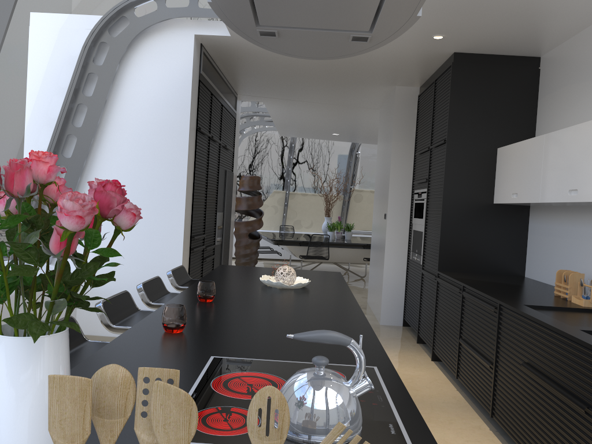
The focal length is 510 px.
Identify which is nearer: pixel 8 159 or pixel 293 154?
pixel 8 159

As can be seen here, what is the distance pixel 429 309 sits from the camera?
5066 mm

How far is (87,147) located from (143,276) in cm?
129

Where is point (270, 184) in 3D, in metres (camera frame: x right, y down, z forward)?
(-0.64, -0.95, 12.81)

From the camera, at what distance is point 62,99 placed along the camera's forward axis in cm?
454

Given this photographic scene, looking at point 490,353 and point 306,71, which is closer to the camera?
point 490,353

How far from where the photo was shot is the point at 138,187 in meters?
4.77

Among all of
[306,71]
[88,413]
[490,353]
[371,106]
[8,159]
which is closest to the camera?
[88,413]

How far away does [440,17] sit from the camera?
3.95m

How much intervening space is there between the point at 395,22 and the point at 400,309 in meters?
5.13

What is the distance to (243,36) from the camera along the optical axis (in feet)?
5.62

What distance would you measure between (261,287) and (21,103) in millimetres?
2462

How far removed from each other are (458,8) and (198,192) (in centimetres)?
291

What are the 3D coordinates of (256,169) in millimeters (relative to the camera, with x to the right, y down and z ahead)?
(-961, -1288, 12625)

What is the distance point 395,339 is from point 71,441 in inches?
205

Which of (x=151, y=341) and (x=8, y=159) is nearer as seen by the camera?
(x=151, y=341)

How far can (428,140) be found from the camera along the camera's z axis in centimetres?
554

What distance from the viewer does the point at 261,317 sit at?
240cm

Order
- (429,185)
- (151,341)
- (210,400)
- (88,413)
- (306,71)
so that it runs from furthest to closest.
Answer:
(306,71)
(429,185)
(151,341)
(210,400)
(88,413)

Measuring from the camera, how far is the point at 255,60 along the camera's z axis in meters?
5.44

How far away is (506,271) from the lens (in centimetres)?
481

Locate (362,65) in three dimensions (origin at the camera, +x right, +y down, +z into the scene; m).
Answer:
(0.70, -1.64, 5.37)

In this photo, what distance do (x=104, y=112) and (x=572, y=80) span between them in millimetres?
4065
